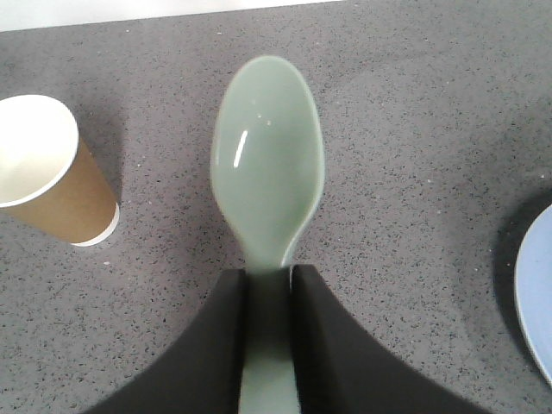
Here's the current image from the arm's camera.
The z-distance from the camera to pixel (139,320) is 14.4 inches.
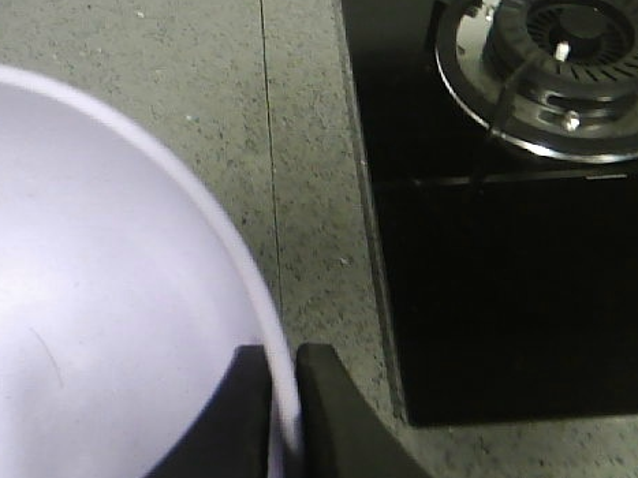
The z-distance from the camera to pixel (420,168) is 16.2 inches.
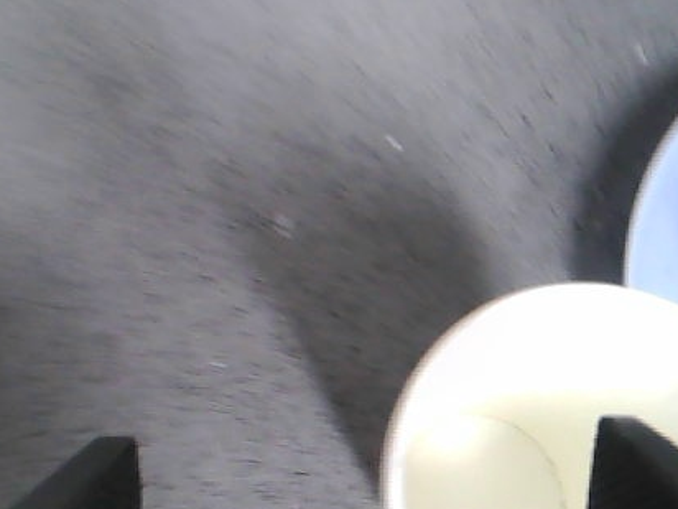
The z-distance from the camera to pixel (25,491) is 10.9 inches.
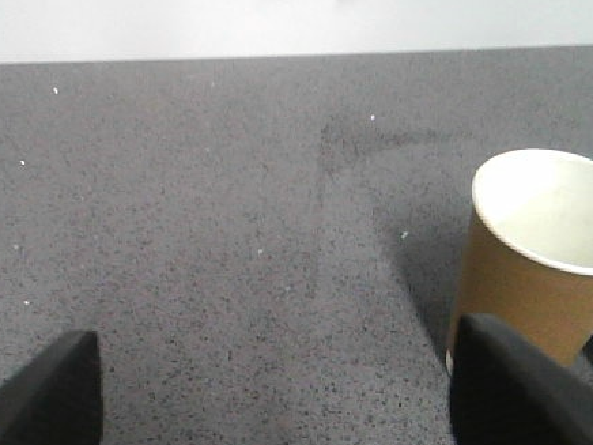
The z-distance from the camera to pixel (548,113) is 24.9 inches.
